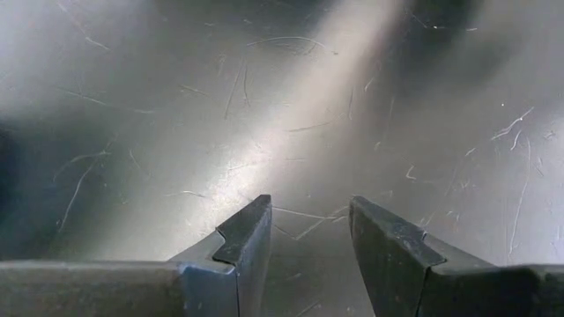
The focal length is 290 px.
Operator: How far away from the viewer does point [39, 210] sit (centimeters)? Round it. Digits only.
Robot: 16
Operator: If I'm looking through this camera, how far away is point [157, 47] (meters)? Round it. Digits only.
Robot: 0.19
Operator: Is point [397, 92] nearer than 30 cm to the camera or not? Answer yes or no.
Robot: Yes.
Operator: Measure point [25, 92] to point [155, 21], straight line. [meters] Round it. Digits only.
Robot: 0.09
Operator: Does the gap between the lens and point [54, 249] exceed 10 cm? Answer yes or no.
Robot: Yes.
